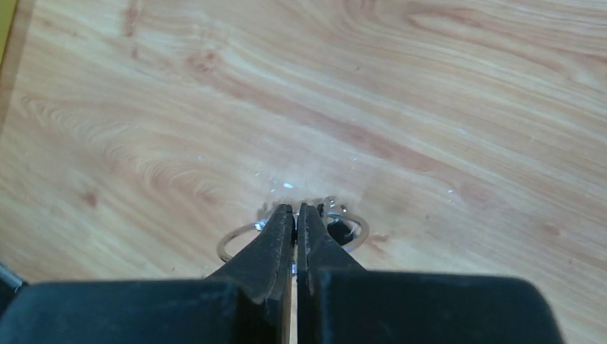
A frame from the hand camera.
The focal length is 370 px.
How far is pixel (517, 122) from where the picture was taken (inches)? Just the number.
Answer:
9.3
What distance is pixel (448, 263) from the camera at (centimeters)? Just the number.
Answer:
24.9
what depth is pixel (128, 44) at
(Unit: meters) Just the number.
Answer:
0.325
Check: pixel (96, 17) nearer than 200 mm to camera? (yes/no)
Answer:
No.
